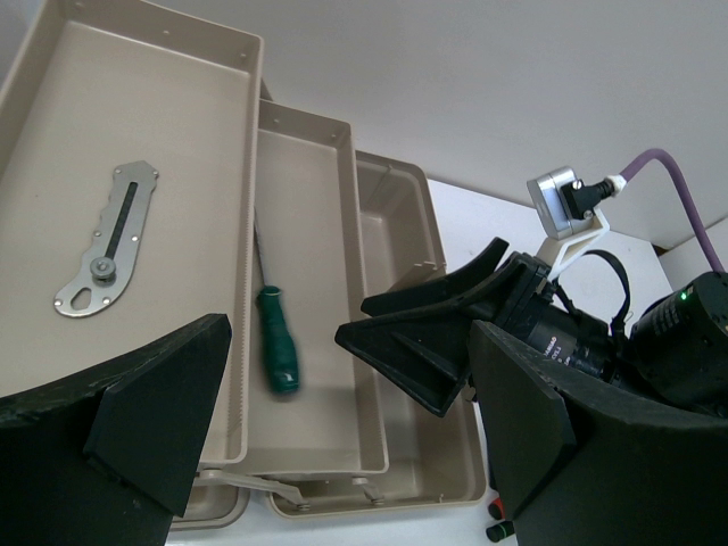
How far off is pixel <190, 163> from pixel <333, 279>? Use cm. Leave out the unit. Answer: 16.6
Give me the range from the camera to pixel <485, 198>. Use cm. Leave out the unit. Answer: 83.0
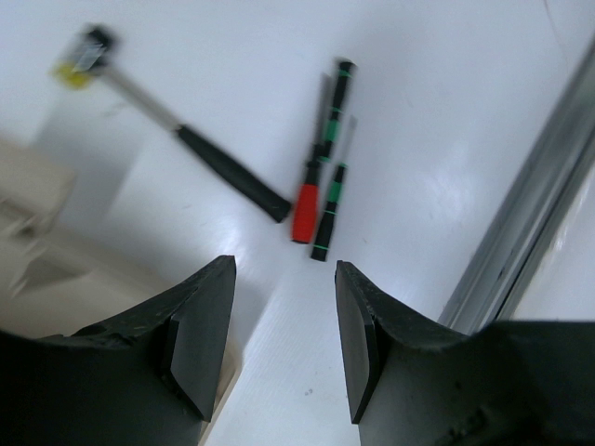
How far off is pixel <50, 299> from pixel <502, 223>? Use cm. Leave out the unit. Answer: 45.3
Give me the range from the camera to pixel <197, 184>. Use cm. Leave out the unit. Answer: 35.6
